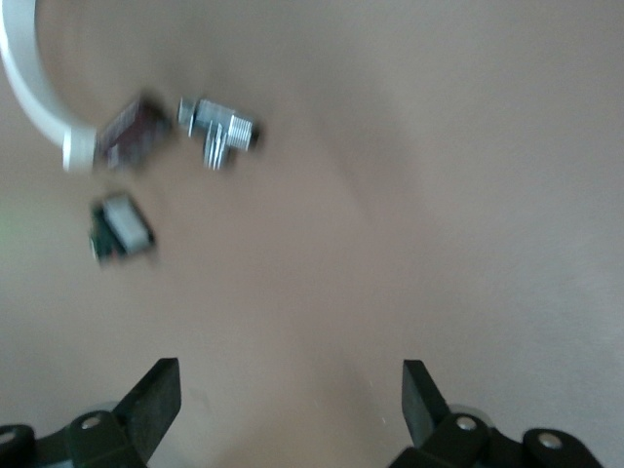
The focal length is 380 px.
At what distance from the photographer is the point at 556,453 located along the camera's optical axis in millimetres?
92

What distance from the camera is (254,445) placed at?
0.372m

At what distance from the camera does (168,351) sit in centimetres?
37.4

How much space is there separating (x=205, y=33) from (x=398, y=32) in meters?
0.139

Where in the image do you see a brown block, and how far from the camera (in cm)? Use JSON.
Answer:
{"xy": [132, 131], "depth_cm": 28.8}

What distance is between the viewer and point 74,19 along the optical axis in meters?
0.304

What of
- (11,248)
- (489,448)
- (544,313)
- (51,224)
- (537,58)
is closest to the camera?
(489,448)

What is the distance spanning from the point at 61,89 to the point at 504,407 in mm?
446

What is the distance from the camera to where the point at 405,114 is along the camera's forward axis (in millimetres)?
246

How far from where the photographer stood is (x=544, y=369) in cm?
26.3

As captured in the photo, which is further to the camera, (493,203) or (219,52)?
(219,52)

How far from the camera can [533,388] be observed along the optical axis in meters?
0.270

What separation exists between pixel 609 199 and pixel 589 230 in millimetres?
21

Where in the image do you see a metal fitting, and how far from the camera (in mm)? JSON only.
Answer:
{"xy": [220, 127], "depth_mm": 268}

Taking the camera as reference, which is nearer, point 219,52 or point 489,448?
point 489,448

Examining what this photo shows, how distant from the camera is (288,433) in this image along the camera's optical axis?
354 millimetres

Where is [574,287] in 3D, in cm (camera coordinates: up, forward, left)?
(-3.2, 24.3, -16.8)

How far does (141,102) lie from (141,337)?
22.9 centimetres

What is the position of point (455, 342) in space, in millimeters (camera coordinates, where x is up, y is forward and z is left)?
(-77, 278, -104)
